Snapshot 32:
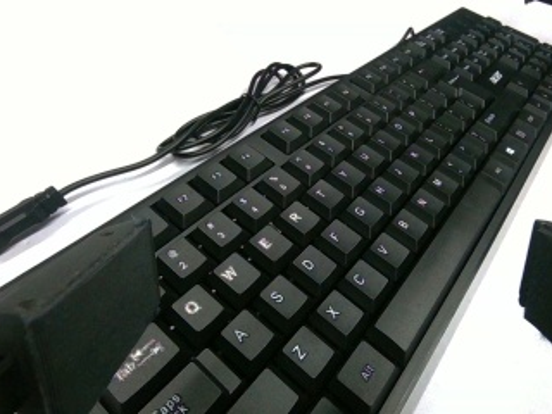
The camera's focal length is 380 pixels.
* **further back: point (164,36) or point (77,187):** point (164,36)
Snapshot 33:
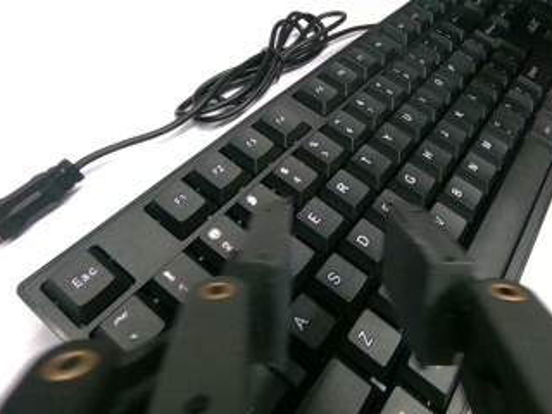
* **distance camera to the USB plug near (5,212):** 13.9 centimeters
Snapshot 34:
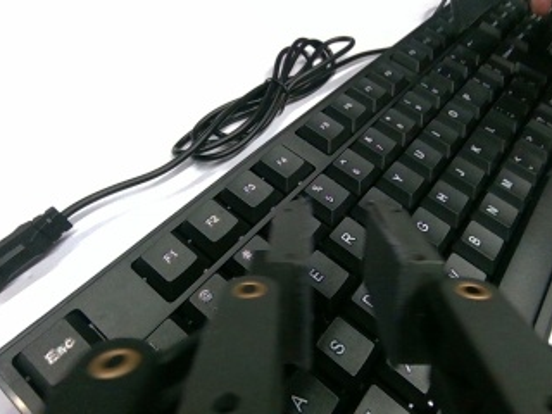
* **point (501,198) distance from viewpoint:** 15.0 centimeters
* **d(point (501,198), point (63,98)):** 21.2 centimeters
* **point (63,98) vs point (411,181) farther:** point (63,98)
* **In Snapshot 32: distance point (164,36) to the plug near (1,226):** 19.7 centimeters
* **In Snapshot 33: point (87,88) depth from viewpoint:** 19.3 centimeters
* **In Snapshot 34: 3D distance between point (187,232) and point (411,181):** 9.0 centimeters
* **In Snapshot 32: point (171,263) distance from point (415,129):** 15.4 centimeters
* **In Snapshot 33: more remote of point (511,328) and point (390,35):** point (390,35)
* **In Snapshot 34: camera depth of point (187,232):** 13.3 centimeters
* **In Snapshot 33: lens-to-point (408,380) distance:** 11.0 centimeters
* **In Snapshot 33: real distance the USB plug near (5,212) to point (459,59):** 22.9 centimeters
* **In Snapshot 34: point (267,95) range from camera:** 19.0 centimeters
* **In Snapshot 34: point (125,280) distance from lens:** 12.2 centimeters
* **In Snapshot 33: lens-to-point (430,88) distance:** 18.9 centimeters
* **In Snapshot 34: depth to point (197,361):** 5.6 centimeters
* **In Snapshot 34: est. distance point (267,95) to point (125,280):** 11.3 centimeters
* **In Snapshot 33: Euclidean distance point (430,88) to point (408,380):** 14.5 centimeters
